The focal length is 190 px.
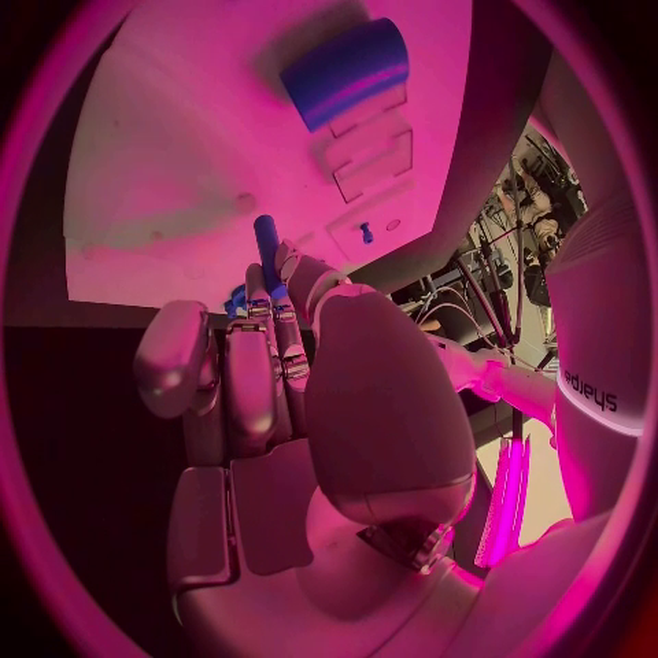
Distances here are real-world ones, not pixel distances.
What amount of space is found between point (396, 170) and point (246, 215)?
0.14 meters

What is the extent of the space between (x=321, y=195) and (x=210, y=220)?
103 millimetres

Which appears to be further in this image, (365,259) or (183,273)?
(365,259)

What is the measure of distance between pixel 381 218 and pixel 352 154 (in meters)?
0.12

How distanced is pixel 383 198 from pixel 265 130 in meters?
0.14

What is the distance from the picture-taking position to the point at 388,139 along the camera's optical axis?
0.10m

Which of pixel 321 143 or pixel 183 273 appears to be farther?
pixel 183 273

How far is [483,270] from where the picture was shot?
657 millimetres

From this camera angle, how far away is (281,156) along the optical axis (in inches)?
4.35

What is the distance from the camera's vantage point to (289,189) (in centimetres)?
14.1

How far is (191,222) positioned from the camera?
12.3 centimetres

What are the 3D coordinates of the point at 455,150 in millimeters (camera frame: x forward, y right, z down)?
(135, 145, -157)

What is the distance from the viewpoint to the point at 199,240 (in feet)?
0.47

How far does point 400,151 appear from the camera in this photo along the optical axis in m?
0.11

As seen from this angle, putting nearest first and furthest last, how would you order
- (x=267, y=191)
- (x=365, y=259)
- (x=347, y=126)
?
(x=347, y=126) < (x=267, y=191) < (x=365, y=259)

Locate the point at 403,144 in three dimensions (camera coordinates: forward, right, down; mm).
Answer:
(105, 60, -111)

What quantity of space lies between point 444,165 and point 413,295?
5.136ft

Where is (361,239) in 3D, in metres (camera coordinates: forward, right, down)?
(0.243, 0.052, -0.099)

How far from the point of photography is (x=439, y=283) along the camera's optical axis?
1.24 meters

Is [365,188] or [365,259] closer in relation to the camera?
[365,188]

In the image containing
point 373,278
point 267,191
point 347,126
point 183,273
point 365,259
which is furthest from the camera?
point 373,278

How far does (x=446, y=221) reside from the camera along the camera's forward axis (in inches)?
11.34

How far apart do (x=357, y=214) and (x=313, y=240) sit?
5.9 cm
